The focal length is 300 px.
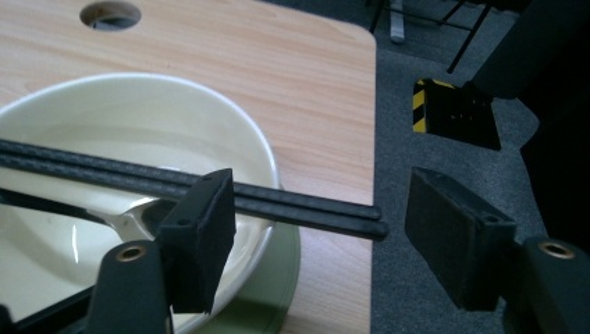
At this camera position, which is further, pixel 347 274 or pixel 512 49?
pixel 512 49

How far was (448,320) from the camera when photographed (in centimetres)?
81.0

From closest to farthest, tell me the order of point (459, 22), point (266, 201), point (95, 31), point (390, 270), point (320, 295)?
point (266, 201), point (320, 295), point (95, 31), point (390, 270), point (459, 22)

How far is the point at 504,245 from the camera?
65 millimetres

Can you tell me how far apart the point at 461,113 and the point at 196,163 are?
1323 mm

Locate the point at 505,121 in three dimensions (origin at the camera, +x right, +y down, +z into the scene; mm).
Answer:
(918, -196, 1305)

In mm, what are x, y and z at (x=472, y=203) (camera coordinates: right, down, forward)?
(43, 9, 72)

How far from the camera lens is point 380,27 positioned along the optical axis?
5.096 feet

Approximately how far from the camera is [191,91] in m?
0.15

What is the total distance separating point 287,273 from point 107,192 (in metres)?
0.10

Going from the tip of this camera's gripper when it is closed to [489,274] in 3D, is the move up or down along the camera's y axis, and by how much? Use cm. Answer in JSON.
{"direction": "down", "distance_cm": 1.7}

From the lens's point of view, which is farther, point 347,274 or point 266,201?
point 347,274

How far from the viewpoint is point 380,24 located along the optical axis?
61.80 inches

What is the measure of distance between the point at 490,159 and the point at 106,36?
129.5cm

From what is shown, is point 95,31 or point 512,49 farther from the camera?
point 512,49

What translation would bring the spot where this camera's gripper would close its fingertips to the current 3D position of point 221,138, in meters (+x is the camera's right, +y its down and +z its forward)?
(-0.046, -0.021, 0.043)

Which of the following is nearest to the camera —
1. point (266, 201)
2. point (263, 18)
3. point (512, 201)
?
point (266, 201)

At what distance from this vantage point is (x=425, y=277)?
864 mm

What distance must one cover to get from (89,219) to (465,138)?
1.30 meters

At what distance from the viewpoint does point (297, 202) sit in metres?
0.11

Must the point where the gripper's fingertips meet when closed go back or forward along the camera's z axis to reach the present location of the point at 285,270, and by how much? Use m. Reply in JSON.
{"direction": "forward", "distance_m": 0.060}

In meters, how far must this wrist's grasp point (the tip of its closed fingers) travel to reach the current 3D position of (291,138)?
0.12

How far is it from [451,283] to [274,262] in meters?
0.12

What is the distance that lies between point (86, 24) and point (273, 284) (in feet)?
0.92

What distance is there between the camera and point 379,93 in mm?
1266

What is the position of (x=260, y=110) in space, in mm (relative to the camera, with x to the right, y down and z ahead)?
(-27, -44, 240)

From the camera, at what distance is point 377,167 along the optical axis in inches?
41.51
